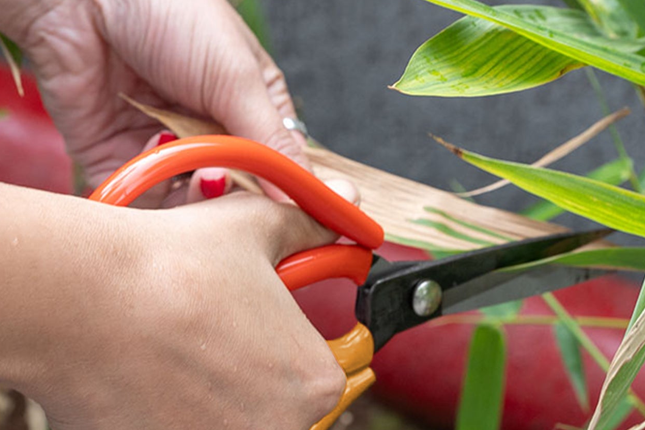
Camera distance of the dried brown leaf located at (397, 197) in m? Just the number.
0.486
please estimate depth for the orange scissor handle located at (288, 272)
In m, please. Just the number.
0.440
